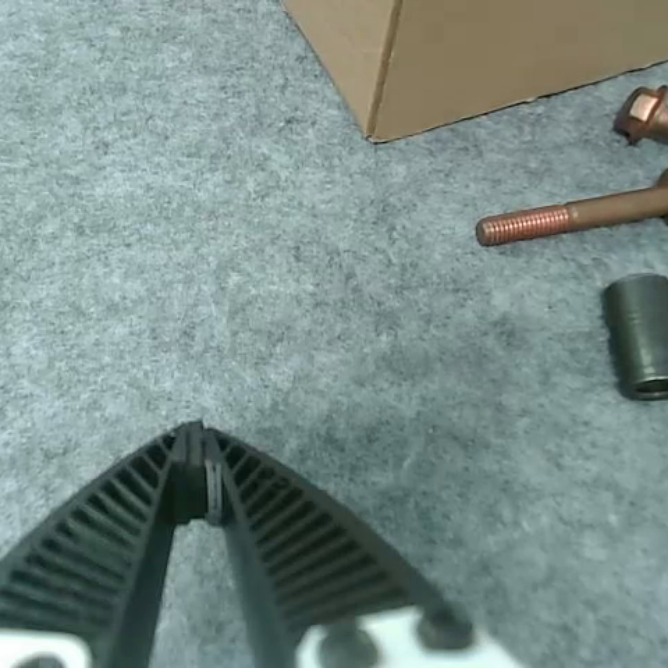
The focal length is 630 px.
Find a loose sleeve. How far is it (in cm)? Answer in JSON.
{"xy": [647, 334], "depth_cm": 18.0}
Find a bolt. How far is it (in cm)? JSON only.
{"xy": [578, 215], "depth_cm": 20.6}
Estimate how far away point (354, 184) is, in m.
0.23
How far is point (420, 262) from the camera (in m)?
0.21
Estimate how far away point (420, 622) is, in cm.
7.9
